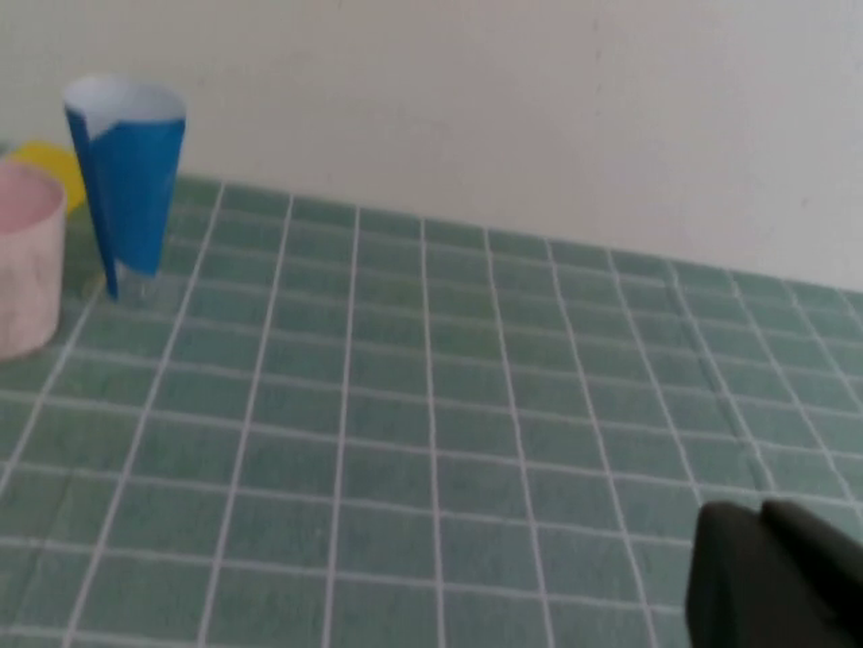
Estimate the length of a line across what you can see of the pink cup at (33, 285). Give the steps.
Actual span ≈ 9.5 cm
Endpoints: (33, 166), (33, 350)
Span in pixels = 350 - 166 = 184 px
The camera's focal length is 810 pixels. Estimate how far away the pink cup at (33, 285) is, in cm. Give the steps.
Depth = focal length × actual span / span in pixels = 810 × 9.5 / 184 = 41.8 cm
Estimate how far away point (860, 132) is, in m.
0.60
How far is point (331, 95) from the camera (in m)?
0.57
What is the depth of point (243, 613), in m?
0.34
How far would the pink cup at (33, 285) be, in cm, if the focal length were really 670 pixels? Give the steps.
Depth = focal length × actual span / span in pixels = 670 × 9.5 / 184 = 34.6 cm
